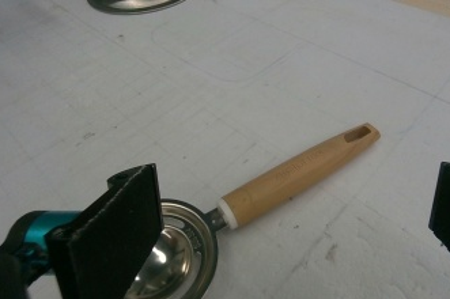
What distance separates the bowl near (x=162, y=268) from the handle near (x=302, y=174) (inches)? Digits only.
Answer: 3.7
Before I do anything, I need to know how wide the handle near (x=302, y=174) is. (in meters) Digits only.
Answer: 0.022
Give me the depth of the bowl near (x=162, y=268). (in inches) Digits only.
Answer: 5.9
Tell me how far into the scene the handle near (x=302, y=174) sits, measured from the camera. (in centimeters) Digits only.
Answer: 18.1
